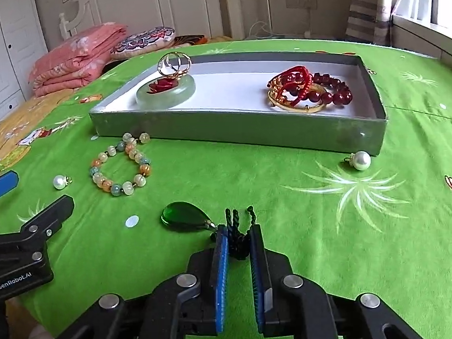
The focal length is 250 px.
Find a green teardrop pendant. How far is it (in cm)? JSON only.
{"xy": [182, 216], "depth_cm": 14.9}
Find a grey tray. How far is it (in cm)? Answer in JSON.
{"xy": [231, 89], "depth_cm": 29.2}
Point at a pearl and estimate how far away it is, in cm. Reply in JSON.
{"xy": [361, 160], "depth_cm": 16.0}
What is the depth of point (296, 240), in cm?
13.3
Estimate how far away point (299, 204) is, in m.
0.152
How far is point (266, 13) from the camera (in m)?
1.201
